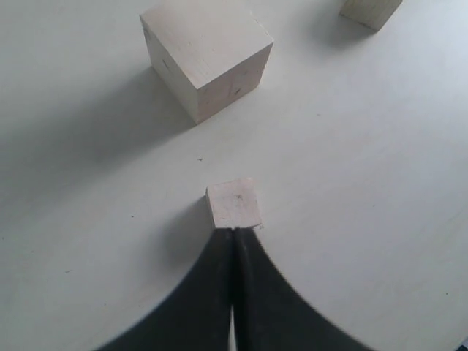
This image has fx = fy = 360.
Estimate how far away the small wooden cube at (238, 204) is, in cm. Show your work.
Physical size ≈ 3.9 cm
Opposite edges: (210, 210), (256, 201)
Size in the image = √((256 − 210)² + (210 − 201)²) = 47 px
Depth = focal length × physical size / size in the image = 360 × 3.9 / 47 = 29.9 cm
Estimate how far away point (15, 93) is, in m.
0.347
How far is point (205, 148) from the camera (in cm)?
34.9
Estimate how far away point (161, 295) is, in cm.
30.9
